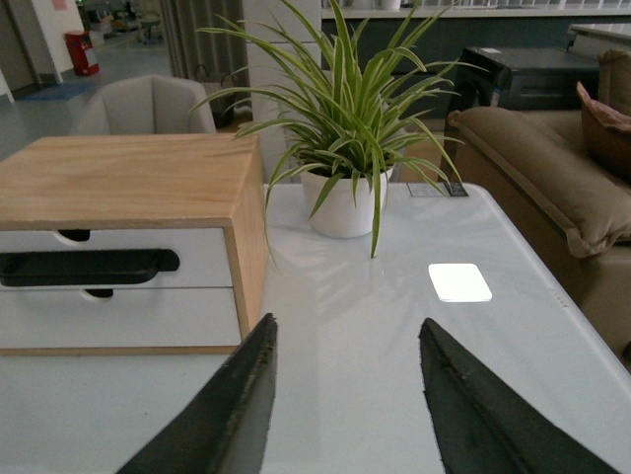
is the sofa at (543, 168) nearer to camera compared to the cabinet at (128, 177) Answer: No
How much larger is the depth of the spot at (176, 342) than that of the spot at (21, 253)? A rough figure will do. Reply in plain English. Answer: Estimated 79mm.
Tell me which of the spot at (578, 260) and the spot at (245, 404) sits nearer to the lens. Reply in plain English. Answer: The spot at (245, 404) is in front.
